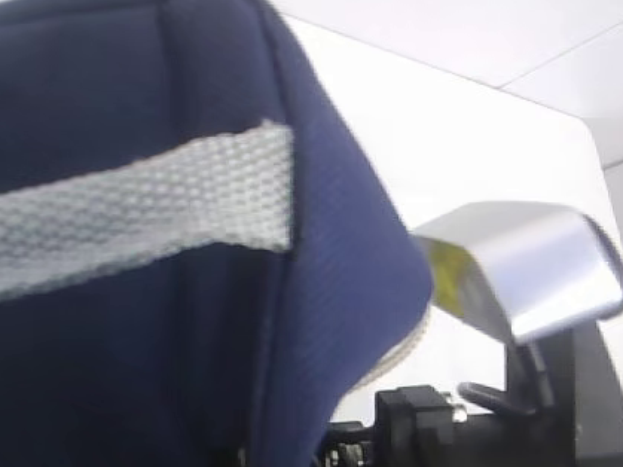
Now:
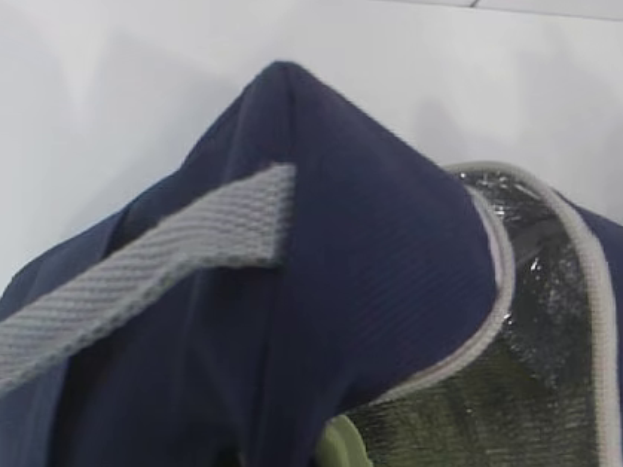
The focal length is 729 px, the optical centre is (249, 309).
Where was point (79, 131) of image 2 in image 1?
out of view
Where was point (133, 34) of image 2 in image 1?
out of view
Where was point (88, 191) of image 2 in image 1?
out of view
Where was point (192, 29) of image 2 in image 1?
out of view
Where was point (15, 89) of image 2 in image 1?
out of view
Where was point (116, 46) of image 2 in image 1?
out of view
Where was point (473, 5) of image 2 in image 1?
out of view
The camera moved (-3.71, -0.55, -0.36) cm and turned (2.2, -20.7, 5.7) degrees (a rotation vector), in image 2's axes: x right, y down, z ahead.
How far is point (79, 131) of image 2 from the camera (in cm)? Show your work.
Match in image 1: out of view, so can't triangulate
Estimated depth ≈ 38.9 cm
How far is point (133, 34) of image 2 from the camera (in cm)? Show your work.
Match in image 1: out of view, so can't triangulate
Estimated depth ≈ 41.8 cm
